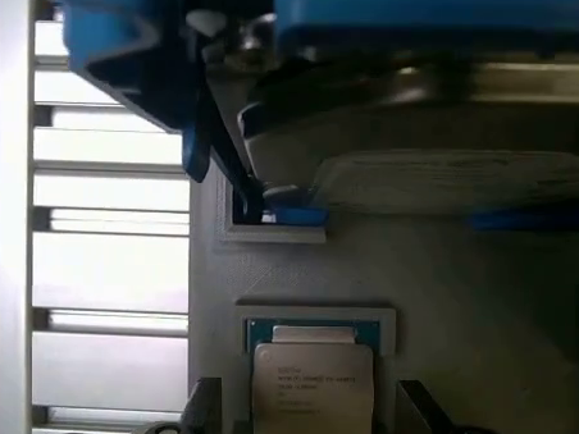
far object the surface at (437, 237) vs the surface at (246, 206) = the surface at (437, 237)
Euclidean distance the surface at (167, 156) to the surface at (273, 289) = 7 centimetres
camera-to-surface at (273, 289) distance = 19 centimetres
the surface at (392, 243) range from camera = 19 centimetres
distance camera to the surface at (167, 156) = 19 centimetres
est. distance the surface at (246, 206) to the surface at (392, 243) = 6 centimetres
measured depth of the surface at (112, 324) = 19 centimetres
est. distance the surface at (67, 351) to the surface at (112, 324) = 2 centimetres
